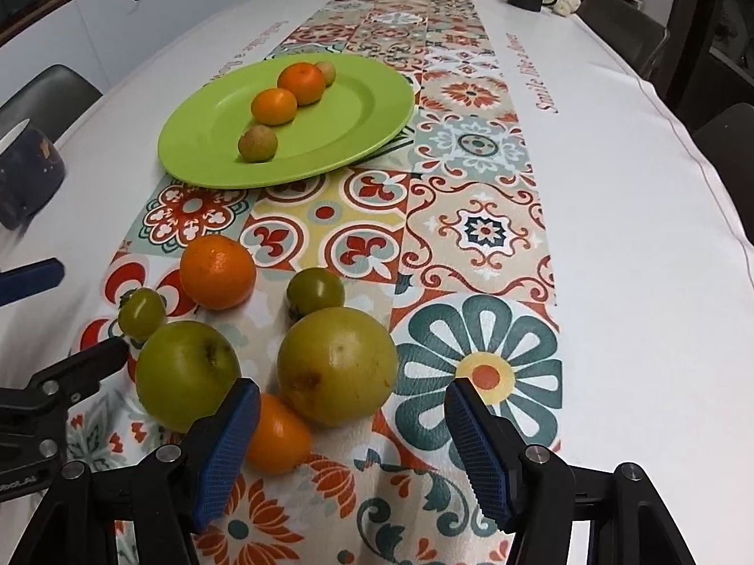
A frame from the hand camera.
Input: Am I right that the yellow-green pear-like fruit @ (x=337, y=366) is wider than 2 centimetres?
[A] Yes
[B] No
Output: [A] Yes
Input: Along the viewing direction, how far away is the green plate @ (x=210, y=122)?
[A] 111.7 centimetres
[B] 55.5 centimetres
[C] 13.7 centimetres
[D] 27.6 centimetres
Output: [D] 27.6 centimetres
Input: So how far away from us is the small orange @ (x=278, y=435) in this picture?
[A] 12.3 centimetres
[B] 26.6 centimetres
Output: [A] 12.3 centimetres
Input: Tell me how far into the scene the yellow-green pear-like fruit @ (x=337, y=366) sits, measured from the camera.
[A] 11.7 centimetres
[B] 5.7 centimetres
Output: [A] 11.7 centimetres
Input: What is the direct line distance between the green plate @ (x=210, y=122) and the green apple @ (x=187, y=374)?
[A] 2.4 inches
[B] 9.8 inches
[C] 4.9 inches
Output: [B] 9.8 inches
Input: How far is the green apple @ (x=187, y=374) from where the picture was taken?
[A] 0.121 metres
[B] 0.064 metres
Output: [A] 0.121 metres
